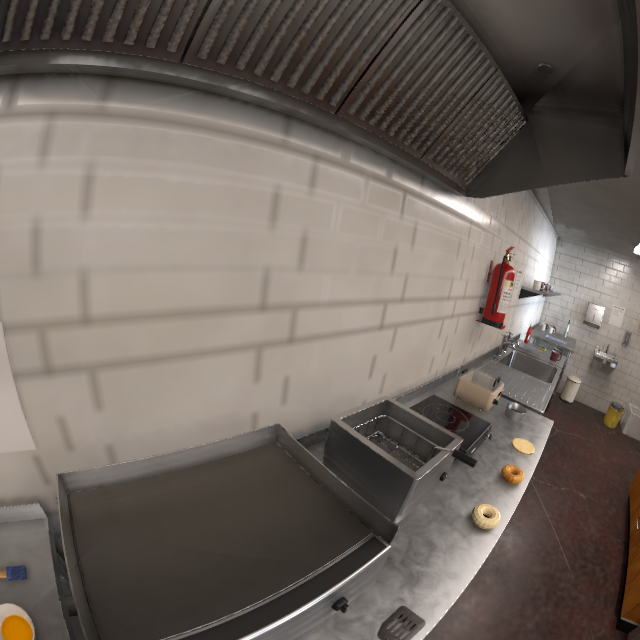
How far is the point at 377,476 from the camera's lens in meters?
0.73

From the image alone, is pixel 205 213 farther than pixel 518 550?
No

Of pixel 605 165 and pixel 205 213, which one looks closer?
pixel 205 213

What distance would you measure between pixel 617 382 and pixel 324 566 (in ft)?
16.87

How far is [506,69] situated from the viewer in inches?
25.35

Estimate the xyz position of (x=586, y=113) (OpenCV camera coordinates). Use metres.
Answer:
(1.010, -0.783, 0.650)

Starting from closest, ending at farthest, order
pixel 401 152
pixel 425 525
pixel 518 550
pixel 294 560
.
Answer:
pixel 294 560
pixel 425 525
pixel 401 152
pixel 518 550

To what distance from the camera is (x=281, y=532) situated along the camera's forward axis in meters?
0.48

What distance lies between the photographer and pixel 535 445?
42.34 inches

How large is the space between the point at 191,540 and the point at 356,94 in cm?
99.5

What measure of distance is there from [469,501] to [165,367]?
96.5 cm

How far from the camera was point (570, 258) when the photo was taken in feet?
11.48

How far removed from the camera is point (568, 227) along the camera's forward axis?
278.7cm

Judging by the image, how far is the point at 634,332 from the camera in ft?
9.03

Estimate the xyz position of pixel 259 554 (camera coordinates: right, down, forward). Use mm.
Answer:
(-106, 411, 420)

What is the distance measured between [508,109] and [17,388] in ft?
5.17

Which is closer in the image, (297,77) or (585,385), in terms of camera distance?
(297,77)

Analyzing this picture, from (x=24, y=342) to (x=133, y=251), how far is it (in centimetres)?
29.2

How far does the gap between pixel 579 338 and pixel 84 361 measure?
5337 mm

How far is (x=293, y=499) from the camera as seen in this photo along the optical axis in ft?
1.85

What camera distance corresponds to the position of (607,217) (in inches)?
69.66

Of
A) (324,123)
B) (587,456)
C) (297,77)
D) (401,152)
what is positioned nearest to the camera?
(297,77)

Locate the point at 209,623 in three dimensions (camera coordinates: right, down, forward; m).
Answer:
(-0.163, 0.447, 0.270)
